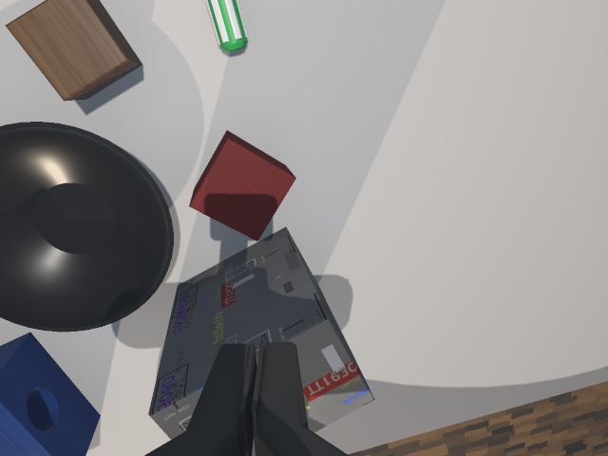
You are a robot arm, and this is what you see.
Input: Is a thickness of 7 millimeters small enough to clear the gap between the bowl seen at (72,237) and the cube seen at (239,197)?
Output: yes
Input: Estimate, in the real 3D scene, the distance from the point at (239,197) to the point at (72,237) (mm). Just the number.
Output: 131
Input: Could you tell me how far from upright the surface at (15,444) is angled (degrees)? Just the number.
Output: 90
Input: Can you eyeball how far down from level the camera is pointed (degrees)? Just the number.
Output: 68
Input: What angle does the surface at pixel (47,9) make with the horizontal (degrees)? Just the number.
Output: 0
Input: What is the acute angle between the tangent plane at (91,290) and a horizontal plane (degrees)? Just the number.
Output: 34
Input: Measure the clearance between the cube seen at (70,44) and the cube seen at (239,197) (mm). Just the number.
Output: 66
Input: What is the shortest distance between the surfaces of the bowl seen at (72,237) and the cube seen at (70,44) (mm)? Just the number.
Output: 14
